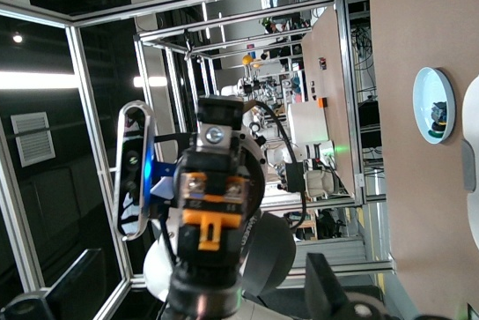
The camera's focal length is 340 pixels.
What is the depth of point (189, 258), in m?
0.26
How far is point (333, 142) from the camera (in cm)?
275.1
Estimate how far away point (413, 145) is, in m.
1.00
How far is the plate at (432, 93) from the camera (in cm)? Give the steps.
True size ≈ 17.6 cm
Opposite edges: (434, 69), (434, 143)
Apparent size = 143 − 69 = 74 px
Distance = focal length × true size ÷ apparent size = 340 × 17.6 ÷ 74 = 80.9 cm
